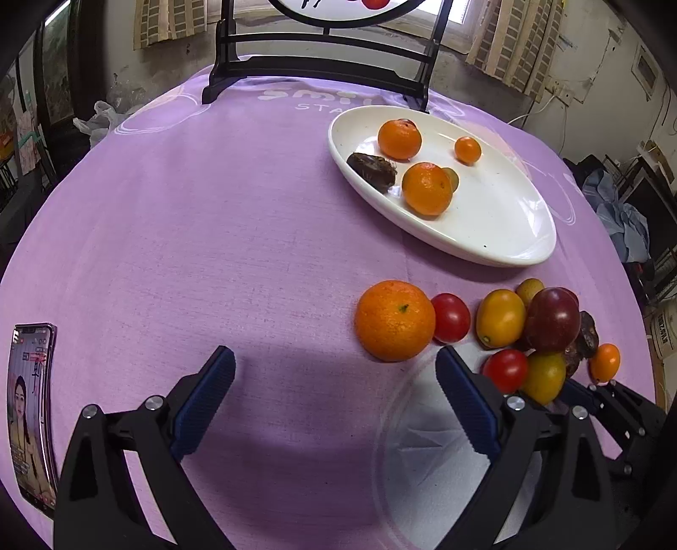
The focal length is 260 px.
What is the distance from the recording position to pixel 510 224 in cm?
22.3

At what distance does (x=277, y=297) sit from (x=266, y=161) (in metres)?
0.142

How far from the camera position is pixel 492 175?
0.900ft

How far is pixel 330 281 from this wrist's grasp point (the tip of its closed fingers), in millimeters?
47

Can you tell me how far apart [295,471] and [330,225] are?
0.530 feet

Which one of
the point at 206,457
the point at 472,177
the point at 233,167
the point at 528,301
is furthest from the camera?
the point at 472,177

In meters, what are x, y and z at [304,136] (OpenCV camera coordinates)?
(-0.033, -0.156, 0.252)

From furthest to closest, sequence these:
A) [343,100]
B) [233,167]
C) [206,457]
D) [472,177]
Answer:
1. [343,100]
2. [472,177]
3. [233,167]
4. [206,457]

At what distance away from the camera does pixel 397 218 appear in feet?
0.534

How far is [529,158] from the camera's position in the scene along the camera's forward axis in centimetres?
34.5

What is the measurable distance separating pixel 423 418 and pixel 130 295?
198mm

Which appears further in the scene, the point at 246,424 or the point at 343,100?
the point at 343,100

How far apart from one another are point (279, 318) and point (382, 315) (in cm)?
6.0

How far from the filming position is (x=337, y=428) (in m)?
0.118

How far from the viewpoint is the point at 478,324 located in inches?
5.72

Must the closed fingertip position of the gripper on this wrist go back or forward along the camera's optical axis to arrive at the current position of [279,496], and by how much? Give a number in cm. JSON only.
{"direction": "back", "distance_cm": 3.7}

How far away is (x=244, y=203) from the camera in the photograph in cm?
18.9

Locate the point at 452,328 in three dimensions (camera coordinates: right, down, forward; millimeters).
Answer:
(68, 28, 137)

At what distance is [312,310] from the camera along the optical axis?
15.2cm

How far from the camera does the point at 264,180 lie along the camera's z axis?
0.207 metres

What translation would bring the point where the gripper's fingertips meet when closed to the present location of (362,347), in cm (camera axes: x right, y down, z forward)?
(1.6, 0.5, 1.4)

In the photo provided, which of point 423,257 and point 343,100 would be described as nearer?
point 423,257

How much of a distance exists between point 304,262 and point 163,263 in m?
0.099

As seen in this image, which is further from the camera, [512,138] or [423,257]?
[512,138]

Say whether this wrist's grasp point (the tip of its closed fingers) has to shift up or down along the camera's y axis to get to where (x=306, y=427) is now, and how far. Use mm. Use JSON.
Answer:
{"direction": "down", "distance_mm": 41}

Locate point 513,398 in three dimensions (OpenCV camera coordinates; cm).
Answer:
(6.1, 4.1, 6.7)

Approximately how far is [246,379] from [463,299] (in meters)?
0.152
